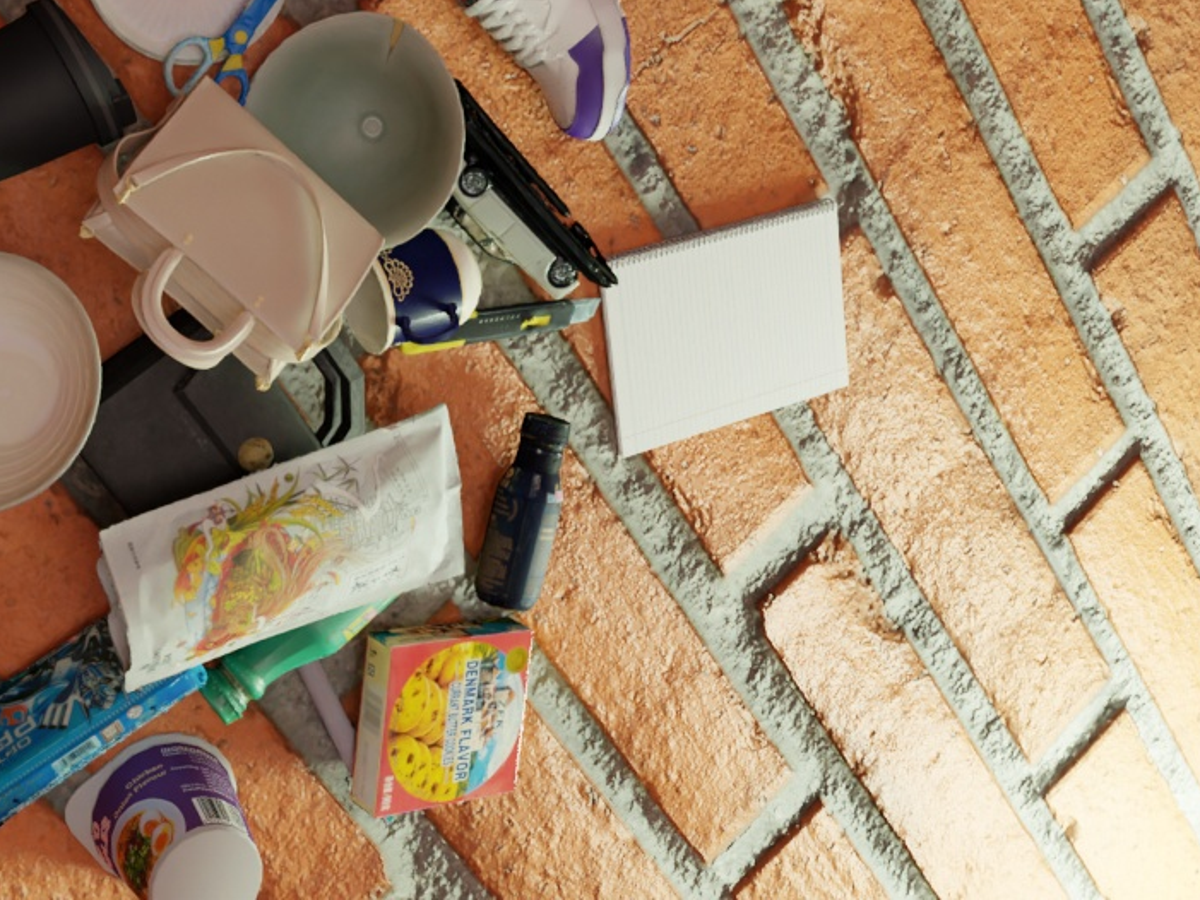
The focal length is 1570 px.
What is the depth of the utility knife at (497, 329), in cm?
126.8
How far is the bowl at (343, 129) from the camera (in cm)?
116.0
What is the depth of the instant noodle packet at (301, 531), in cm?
110.3
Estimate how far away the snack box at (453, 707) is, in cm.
127.8
